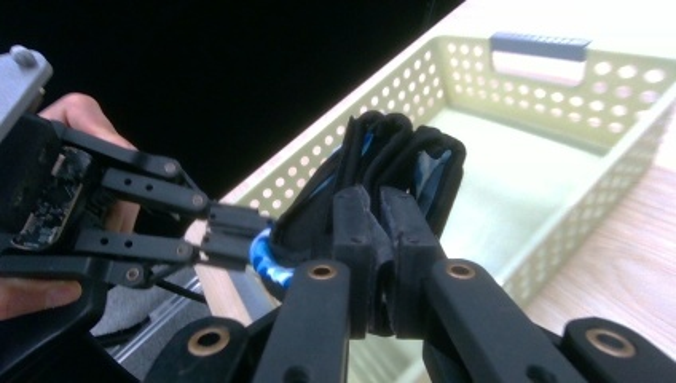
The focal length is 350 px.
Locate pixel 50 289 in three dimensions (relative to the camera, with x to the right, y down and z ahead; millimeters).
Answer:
(-127, 44, 153)

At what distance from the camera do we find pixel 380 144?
124mm

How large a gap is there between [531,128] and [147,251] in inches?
12.49

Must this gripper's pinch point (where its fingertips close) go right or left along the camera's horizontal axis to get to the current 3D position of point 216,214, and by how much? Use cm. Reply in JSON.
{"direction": "left", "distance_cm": 7.1}

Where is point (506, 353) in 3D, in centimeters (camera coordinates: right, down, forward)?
(2.4, 2.3, 4.9)

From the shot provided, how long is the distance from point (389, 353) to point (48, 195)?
219 millimetres

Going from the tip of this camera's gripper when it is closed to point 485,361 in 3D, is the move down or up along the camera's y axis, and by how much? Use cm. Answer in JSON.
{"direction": "down", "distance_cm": 1.7}

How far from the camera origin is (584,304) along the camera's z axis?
21.2 cm

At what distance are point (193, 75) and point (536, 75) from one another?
25.98 inches

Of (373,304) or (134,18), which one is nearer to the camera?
(373,304)

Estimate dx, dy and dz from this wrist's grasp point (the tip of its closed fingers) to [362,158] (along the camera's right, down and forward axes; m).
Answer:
(0.000, -0.018, 0.008)

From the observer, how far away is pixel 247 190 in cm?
30.1

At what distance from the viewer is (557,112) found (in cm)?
28.8

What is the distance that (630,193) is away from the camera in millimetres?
240

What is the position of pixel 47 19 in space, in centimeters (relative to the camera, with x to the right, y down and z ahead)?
(-48.2, -28.5, 57.3)

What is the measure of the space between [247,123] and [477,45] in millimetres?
625

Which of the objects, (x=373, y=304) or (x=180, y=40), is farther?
(x=180, y=40)

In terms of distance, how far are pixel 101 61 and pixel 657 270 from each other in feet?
2.675

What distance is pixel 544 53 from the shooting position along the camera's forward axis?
26.4 centimetres

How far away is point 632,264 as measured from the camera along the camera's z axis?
0.704ft

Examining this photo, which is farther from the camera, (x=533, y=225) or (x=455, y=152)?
(x=533, y=225)

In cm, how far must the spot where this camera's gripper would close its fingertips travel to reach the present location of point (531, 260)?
11.3

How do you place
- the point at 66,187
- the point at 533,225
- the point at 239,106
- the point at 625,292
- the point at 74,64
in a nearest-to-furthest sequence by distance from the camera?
1. the point at 66,187
2. the point at 625,292
3. the point at 533,225
4. the point at 74,64
5. the point at 239,106

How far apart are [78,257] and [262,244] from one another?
0.286ft

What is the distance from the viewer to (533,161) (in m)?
0.290

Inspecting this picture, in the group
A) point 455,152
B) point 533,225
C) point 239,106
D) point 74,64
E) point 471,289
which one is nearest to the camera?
point 471,289

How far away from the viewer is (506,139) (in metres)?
0.317
